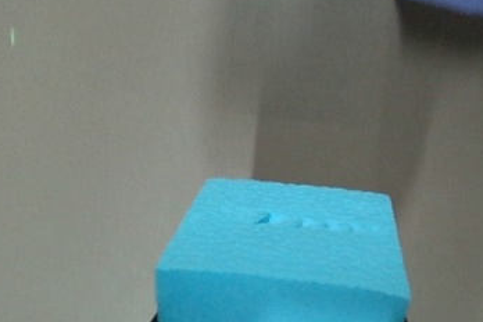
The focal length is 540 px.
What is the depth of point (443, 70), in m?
0.221
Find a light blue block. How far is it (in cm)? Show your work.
Pixel: (283, 286)
Endpoints: (158, 317), (403, 317)
Apparent size = 403 - 158 = 245 px
Physical size ≈ 5.5 cm
Depth = focal length · physical size / apparent size = 540 · 5.5 / 245 = 12.1 cm
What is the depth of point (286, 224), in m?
0.141
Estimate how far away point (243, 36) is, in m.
0.220
